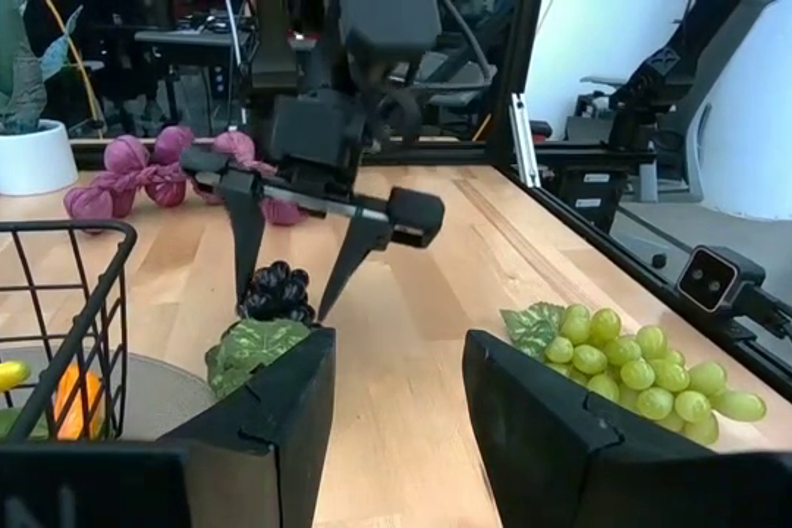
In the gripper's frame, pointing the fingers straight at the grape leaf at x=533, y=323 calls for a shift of 11.8 centimetres right and 10.3 centimetres down.
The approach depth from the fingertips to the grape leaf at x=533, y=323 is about 22.1 centimetres.
